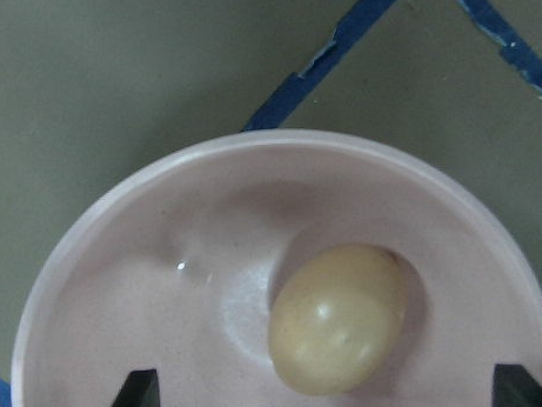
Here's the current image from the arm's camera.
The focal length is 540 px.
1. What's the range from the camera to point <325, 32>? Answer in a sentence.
The camera is separated from point <325, 32> by 19.8 cm.
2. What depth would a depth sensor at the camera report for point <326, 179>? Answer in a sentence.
Looking through the camera, point <326, 179> is about 17.9 cm away.
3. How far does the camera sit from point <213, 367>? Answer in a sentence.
Seen from the camera, point <213, 367> lies at a depth of 21.7 cm.
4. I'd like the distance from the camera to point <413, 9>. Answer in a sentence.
From where the picture was taken, point <413, 9> is about 19.7 cm away.
